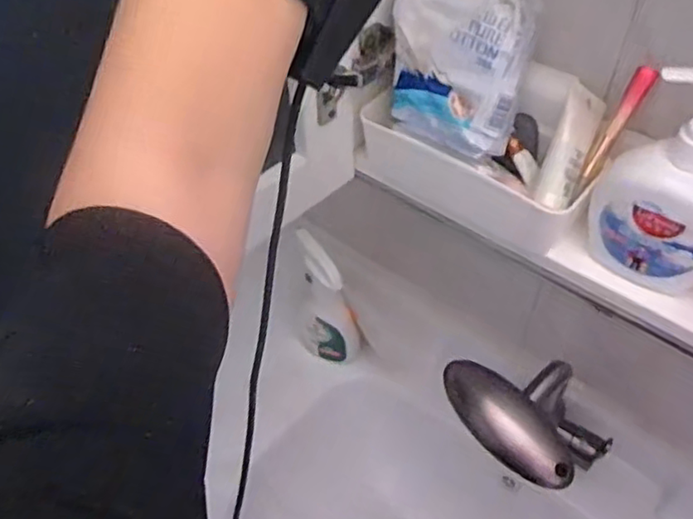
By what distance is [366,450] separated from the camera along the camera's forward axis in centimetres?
86.8

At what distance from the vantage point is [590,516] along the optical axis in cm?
76.5

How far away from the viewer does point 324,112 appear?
529mm

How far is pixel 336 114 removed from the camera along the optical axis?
541mm

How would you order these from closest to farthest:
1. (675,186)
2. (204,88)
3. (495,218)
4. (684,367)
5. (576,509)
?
(204,88), (675,186), (495,218), (684,367), (576,509)

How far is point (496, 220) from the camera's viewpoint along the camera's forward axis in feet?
1.841

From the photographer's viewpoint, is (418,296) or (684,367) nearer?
(684,367)

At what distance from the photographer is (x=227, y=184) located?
0.866 feet

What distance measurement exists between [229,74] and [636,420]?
0.676 metres

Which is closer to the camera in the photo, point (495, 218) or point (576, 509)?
point (495, 218)

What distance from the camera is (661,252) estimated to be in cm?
45.6

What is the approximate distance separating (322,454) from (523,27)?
62.2cm

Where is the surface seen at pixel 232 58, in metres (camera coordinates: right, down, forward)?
(-0.044, -0.078, 0.243)

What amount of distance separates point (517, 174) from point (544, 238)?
60 millimetres

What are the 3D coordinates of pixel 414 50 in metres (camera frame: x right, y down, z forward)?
(0.055, -0.171, 0.512)

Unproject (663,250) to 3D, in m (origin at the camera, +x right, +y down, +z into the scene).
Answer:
(0.232, -0.007, 0.454)

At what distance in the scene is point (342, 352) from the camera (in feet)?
2.822

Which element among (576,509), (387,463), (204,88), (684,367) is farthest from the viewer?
(387,463)

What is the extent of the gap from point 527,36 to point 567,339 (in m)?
0.421

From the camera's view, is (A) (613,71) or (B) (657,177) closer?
(B) (657,177)

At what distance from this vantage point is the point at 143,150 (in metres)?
0.237

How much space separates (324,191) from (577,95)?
0.236 metres

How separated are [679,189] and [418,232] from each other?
39.4cm
